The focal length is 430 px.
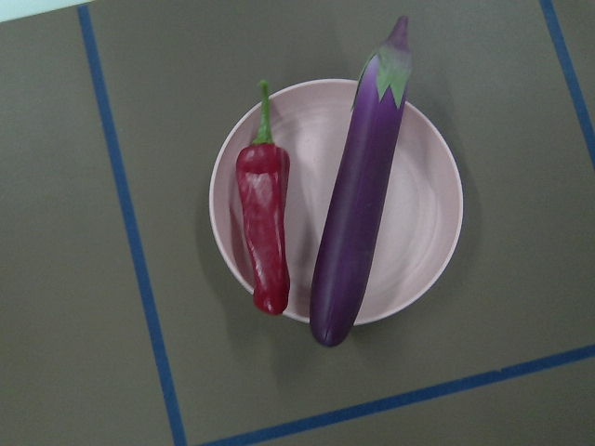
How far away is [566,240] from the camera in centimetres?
36.8

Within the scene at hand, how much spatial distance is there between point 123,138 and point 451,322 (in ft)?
1.05

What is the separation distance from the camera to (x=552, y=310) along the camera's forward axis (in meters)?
0.36

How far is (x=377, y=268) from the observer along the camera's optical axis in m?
0.36

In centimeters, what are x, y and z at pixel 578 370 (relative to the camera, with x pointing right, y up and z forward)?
(23.5, -12.2, 35.9)

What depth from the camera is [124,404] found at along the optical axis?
1.163ft

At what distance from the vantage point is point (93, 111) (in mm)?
372

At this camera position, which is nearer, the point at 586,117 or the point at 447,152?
the point at 447,152

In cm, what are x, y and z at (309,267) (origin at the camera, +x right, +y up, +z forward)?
(1.0, -3.5, 36.2)

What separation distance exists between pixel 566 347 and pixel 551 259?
75 mm

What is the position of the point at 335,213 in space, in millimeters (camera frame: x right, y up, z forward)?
(27, 8, 315)

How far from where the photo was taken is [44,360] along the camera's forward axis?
0.36m

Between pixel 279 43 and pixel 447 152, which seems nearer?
pixel 447 152

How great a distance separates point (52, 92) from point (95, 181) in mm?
88

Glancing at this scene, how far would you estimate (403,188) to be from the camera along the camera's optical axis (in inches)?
14.28

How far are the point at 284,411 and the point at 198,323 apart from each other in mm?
101

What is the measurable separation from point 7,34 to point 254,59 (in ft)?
0.72

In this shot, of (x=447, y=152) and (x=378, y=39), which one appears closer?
(x=447, y=152)

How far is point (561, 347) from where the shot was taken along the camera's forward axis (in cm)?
36.2

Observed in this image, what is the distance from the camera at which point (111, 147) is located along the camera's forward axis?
0.37 metres

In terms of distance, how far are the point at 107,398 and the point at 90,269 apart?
107 millimetres
